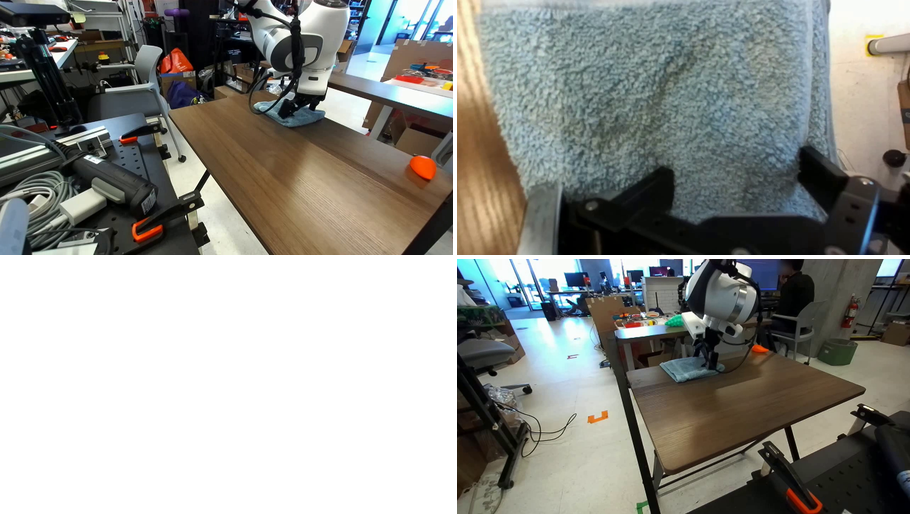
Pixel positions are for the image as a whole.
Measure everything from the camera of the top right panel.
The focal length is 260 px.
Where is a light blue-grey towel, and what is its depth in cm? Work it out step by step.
Location: (669, 81)
Opposite edges: (496, 110), (829, 110)
Apparent size = 829 − 496 = 333 px
True size ≈ 17.4 cm
Depth = focal length × true size / apparent size = 260 × 17.4 / 333 = 13.6 cm
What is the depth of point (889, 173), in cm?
111.8
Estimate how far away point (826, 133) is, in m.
0.152
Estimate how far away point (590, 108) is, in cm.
12.6
